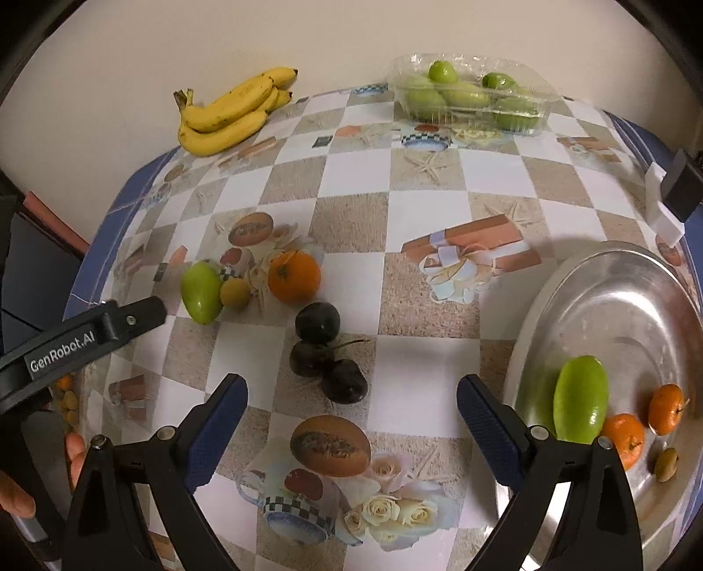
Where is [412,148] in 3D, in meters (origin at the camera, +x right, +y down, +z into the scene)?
(0.061, -0.150, 0.228)

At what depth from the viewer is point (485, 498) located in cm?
11.4

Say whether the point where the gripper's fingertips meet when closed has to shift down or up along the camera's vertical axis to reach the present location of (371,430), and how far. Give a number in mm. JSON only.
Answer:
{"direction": "down", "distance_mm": 41}

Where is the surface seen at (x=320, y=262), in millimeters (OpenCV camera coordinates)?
(-22, -31, 204)

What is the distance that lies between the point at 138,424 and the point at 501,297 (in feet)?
1.133

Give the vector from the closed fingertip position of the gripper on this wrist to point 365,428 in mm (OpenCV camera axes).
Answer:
(8, 41, 22)

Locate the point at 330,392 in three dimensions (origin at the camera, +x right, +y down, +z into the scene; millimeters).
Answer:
(-11, 52, 150)

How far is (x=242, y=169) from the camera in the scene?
0.289 m

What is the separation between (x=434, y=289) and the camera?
0.173 metres

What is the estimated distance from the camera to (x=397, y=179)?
0.217 m

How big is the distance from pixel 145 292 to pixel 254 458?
24.0 centimetres

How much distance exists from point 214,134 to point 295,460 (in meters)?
0.429

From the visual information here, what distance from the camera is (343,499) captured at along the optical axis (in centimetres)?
13.4

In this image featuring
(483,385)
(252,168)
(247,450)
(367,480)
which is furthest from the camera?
(252,168)

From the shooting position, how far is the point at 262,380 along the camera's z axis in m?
0.180

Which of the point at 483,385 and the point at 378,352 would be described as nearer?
the point at 483,385

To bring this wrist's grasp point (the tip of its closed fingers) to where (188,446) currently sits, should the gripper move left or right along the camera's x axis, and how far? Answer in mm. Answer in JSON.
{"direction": "left", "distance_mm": 48}

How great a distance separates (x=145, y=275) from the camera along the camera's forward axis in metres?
0.271

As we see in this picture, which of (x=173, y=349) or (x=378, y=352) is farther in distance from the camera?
(x=173, y=349)

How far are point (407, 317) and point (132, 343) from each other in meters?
0.299

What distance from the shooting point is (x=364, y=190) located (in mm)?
221

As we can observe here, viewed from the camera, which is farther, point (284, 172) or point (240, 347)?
point (284, 172)

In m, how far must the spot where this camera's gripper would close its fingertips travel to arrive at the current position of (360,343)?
0.045

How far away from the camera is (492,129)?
0.715 ft

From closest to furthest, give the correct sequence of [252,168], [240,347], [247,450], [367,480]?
[367,480] → [247,450] → [240,347] → [252,168]

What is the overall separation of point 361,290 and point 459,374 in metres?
0.086

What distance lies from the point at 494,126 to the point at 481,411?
286mm
